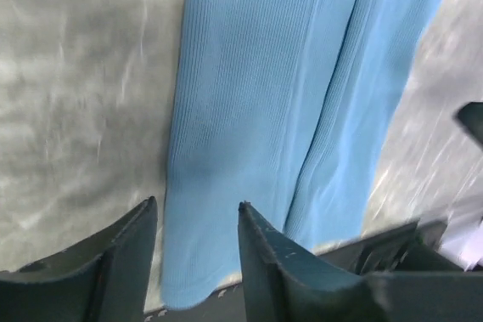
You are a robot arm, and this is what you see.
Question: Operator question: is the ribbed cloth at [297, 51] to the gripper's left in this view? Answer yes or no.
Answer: No

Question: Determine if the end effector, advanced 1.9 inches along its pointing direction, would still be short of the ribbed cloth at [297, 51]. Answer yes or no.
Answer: Yes

